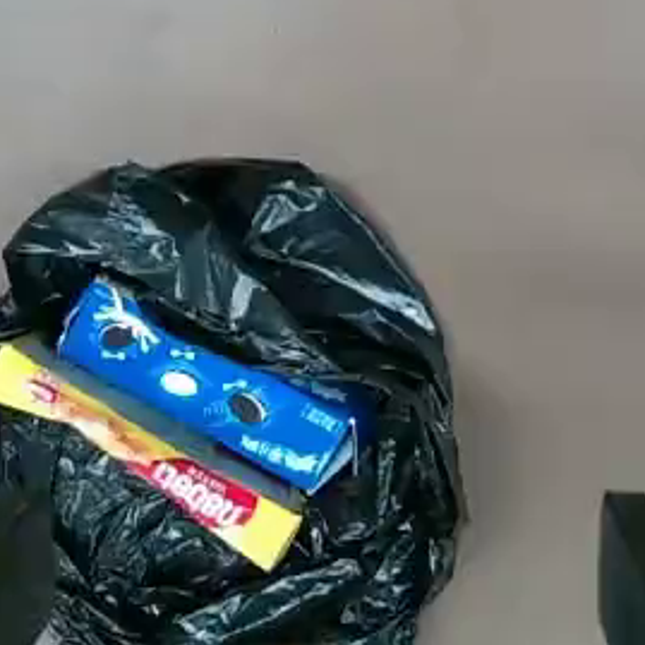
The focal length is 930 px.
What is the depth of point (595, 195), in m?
0.582
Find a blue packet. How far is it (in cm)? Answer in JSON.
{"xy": [257, 413], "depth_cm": 55.1}
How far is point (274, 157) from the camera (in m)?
0.583
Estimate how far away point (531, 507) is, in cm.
62.3
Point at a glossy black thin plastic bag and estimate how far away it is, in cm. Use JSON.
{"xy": [257, 262], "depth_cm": 53.5}
